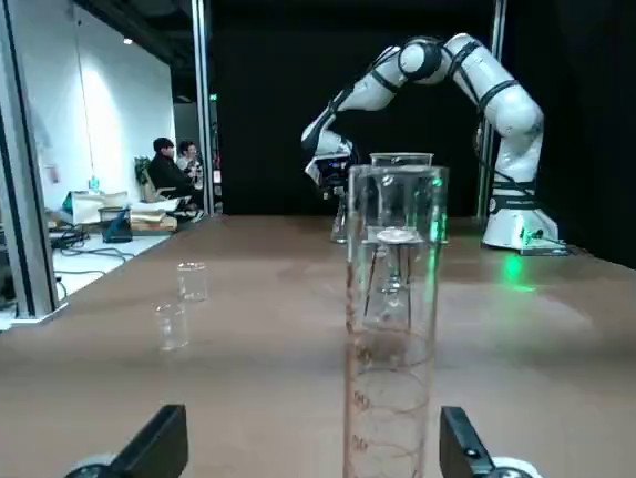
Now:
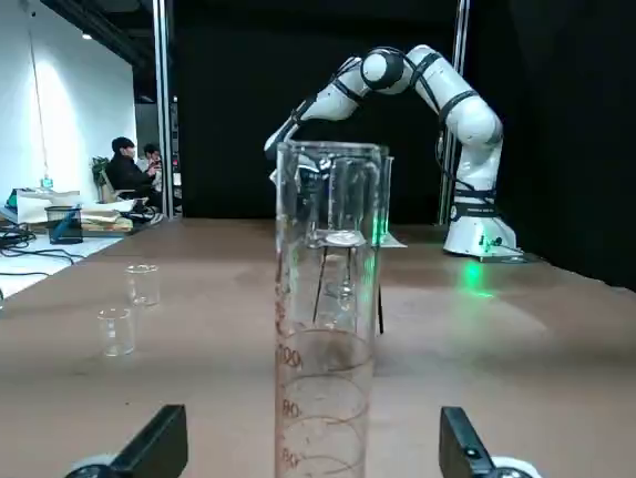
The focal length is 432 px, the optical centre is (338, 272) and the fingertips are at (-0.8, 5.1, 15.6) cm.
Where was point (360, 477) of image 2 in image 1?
[420, 462]
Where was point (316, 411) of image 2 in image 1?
[382, 403]
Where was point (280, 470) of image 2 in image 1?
[350, 454]
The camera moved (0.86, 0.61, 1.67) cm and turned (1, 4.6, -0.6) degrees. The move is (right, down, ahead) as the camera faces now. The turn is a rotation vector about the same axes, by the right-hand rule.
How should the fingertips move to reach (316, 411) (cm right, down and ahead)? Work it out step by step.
In image 1: (382, 403)
Lens distortion: small
Without the rotation = (382, 403) rotated by (-1, -4.6, 0.6) degrees = (346, 411)
Parallax in x = 346 - 316 = 30 px
Pixels from centre = 346 - 338 = 8 px
Depth = (focal length × move right - pixels from centre × move ahead) / parallax = (432 × 0.86 - 8 × 1.67) / 30 = (371.52 - 13.36) / 30 = 358.16 / 30 = 11.9 cm
Right of the camera = (x - centre x) × depth / focal length = (316 - 338) × 11.9 / 432 = -0.6 cm
Down from the camera = (y - centre y) × depth / focal length = (411 - 272) × 11.9 / 432 = 3.8 cm
Offset = (right, down, depth) - fingertips = (-0.6, 3.8, 11.9) - (-0.8, 5.1, 15.6) = (0.2, -1.3, -3.7) cm
Between the fingers? maybe
